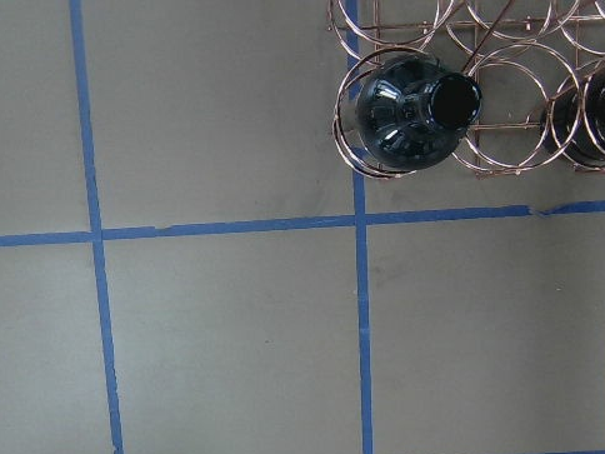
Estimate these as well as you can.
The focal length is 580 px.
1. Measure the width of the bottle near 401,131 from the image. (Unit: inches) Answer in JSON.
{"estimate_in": 2.8}
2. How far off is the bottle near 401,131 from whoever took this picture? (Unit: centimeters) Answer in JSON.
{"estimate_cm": 35.0}
